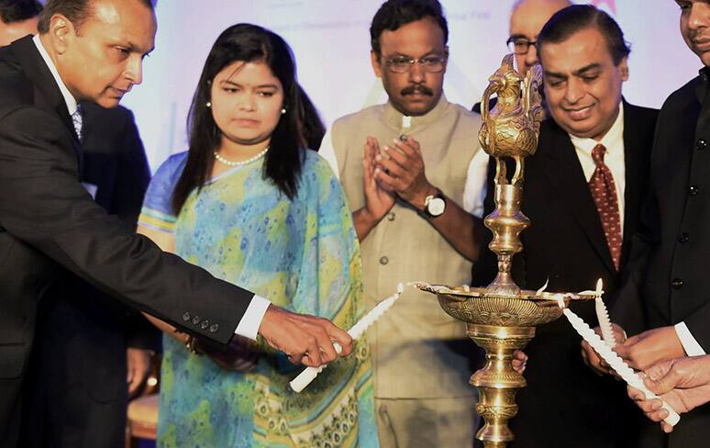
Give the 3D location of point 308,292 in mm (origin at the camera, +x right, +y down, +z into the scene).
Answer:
(-134, 198, 3119)

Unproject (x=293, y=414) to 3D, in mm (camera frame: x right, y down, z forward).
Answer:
(-173, 541, 3064)

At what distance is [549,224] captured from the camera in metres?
2.98

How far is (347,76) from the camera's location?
17.9 feet

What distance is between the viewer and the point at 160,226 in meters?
3.26

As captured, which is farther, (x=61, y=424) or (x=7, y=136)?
(x=61, y=424)

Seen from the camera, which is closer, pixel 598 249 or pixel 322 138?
pixel 598 249

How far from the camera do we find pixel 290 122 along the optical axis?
10.8 ft

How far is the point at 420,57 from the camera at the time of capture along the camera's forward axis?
3587 millimetres

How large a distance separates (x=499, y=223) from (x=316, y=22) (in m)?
3.62

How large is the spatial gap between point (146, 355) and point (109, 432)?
0.40m

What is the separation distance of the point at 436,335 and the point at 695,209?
121 centimetres

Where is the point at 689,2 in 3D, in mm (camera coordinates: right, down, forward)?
(804, -533, 2563)

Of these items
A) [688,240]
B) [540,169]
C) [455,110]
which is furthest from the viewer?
[455,110]

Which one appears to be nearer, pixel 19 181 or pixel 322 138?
pixel 19 181

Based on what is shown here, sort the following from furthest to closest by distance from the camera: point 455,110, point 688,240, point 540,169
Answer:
point 455,110 > point 540,169 > point 688,240

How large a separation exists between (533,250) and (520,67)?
941mm

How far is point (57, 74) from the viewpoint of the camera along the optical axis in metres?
2.88

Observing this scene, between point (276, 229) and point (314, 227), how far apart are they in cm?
12

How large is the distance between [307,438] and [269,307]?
1.95 ft

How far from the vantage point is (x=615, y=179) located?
9.96 feet

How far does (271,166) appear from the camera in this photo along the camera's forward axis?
10.5 ft

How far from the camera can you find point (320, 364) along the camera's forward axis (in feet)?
8.36
